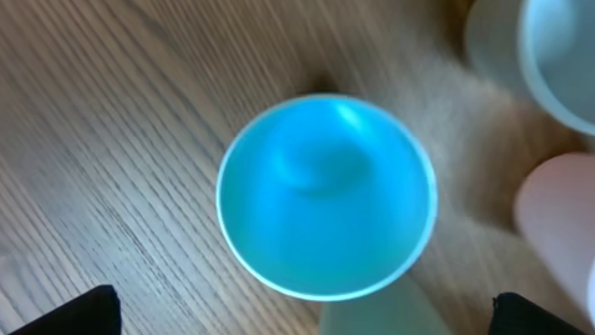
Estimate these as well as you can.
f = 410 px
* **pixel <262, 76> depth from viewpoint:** 21cm
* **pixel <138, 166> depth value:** 23cm
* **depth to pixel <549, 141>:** 21cm
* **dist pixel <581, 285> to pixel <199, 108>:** 19cm
